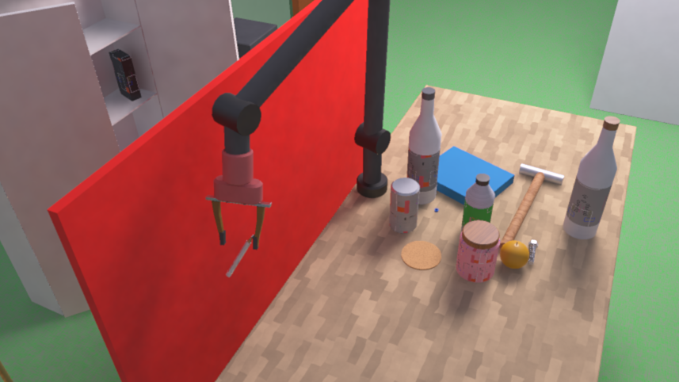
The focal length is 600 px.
**Does the bolt at (532, 250) lie beyond 2.7 m of the camera? (yes/no)**
No.

**Along the optical axis, what's the offset from the point at (434, 262) to the point at (452, 163) (metres)?**
0.25 m.

**the depth at the jar at (478, 251) (metres)?**
1.24 m.

